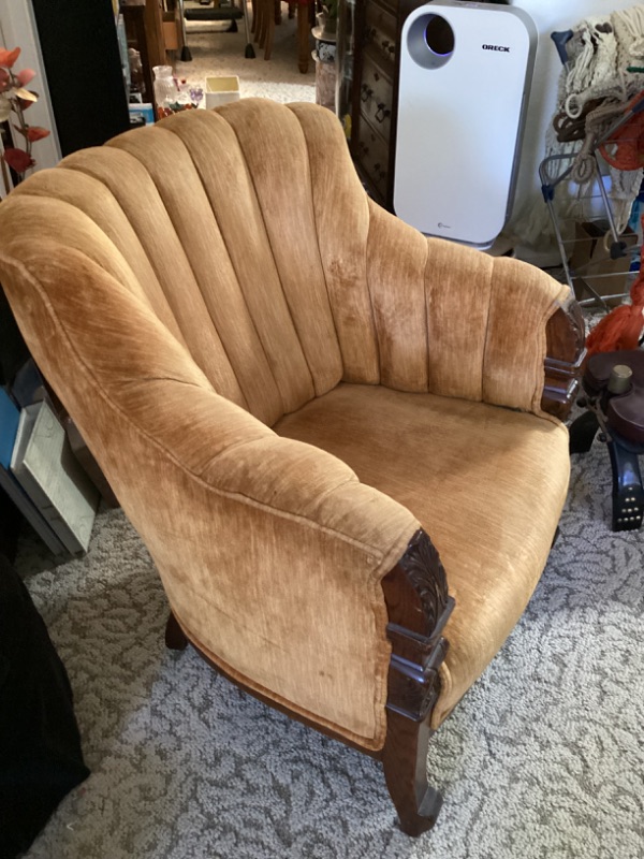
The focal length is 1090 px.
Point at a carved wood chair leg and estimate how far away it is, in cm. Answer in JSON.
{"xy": [410, 773], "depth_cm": 180.0}
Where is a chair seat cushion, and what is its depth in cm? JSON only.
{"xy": [456, 499], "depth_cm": 191.7}
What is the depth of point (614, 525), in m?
2.490
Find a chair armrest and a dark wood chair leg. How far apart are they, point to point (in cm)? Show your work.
Chair armrest: at (466, 319), depth ≈ 209.2 cm
Dark wood chair leg: at (414, 679), depth ≈ 163.6 cm
Offset across the image ≈ 60.0 cm
Depth offset = 209.2 - 163.6 = 45.6 cm
Straight-line distance = sqrt(offset across the image^2 + depth offset^2) = sqrt(60.0^2 + 45.6^2) = 75.4 cm
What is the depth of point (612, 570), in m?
2.393
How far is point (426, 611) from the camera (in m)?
1.562
